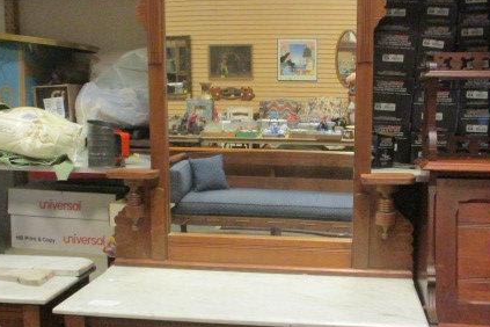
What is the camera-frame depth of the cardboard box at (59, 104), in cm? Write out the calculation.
Edges: (32, 90), (79, 90)
Real size across the view: about 17.8 cm
Apparent size = 79 - 32 = 47 px
Focal length: about 570 px
Distance = focal length * real size / apparent size = 570 * 17.8 / 47 = 215.9 cm
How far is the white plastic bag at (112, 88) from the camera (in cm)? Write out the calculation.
Edges: (131, 50), (130, 128)
Real size across the view: about 28.8 cm
Apparent size = sqrt((131 - 130)^2 + (128 - 50)^2) = 78 px
Distance = focal length * real size / apparent size = 570 * 28.8 / 78 = 210.5 cm
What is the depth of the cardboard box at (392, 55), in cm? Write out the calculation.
Edges: (395, 29), (394, 74)
Real size across the view: about 14.8 cm
Apparent size = sqrt((395 - 394)^2 + (74 - 29)^2) = 45 px
Distance = focal length * real size / apparent size = 570 * 14.8 / 45 = 187.5 cm
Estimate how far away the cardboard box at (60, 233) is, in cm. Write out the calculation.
Edges: (10, 232), (109, 238)
Real size across the view: about 38.3 cm
Apparent size = sqrt((109 - 10)^2 + (238 - 232)^2) = 99 px
Distance = focal length * real size / apparent size = 570 * 38.3 / 99 = 220.5 cm
